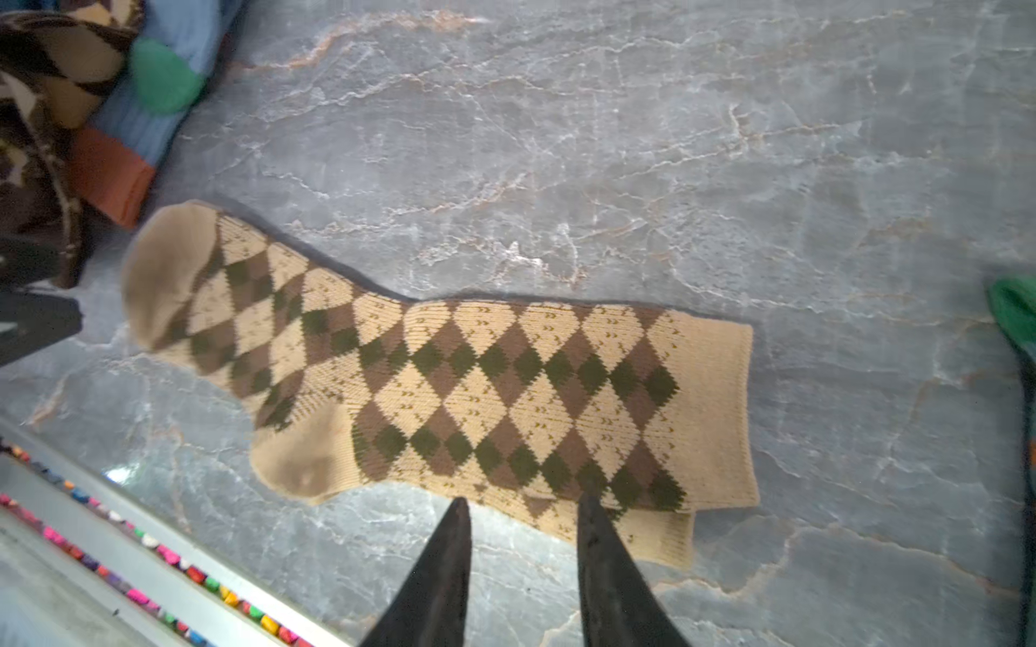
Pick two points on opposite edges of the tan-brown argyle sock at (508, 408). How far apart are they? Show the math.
True size ≈ 33.4 cm
Opposite edges: (130, 323), (750, 463)
Apparent size = √((750 − 130)² + (463 − 323)²) = 636 px
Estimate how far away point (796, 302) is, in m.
0.149
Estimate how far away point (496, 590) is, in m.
0.166
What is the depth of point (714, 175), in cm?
15.9
